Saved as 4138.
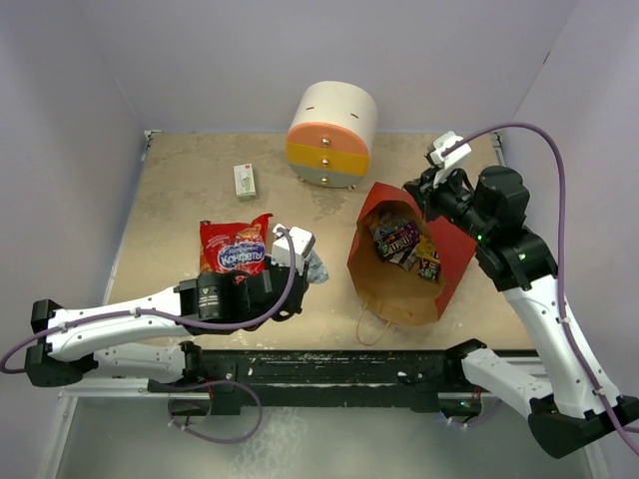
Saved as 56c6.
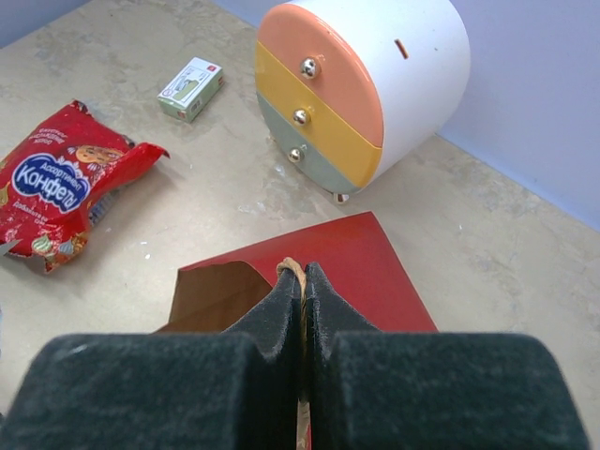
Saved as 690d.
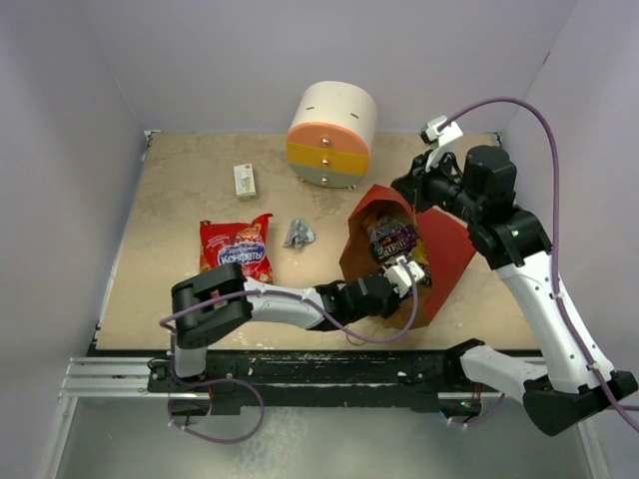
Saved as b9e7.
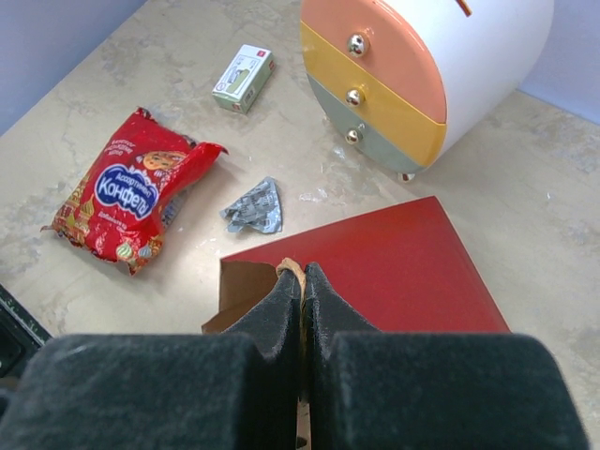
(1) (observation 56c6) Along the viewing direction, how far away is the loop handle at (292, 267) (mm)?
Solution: 138
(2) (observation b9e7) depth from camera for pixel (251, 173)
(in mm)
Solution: 566
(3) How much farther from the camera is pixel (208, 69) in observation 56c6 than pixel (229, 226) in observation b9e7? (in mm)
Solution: 104
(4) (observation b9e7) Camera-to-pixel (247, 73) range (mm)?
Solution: 589
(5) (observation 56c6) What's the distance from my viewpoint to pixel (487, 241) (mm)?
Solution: 572
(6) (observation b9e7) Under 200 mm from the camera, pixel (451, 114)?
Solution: No
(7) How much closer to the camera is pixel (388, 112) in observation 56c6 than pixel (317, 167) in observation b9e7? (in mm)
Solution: 177
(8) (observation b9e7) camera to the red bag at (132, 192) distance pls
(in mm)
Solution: 498
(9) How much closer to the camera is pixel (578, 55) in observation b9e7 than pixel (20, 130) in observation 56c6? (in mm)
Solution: 80
